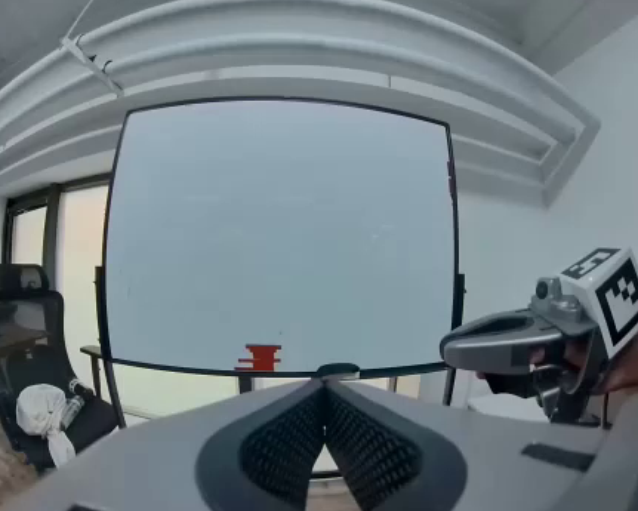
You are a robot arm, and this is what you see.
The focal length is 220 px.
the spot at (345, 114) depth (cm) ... 70.8
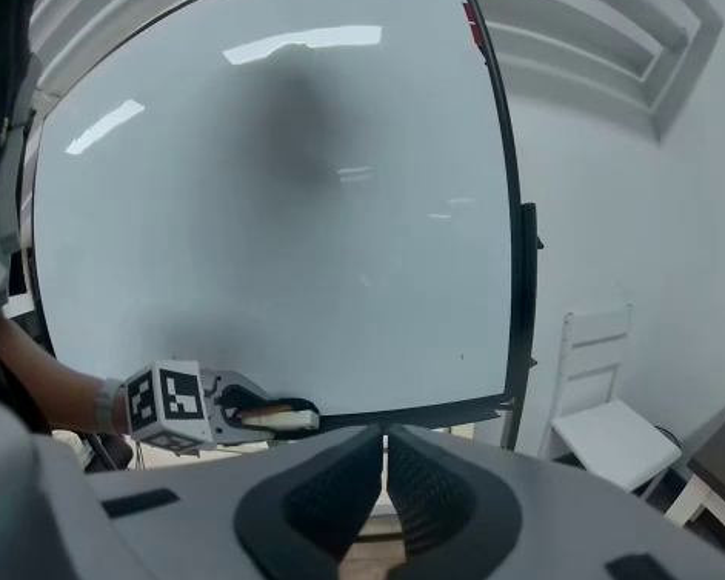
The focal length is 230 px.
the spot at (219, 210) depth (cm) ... 31.9
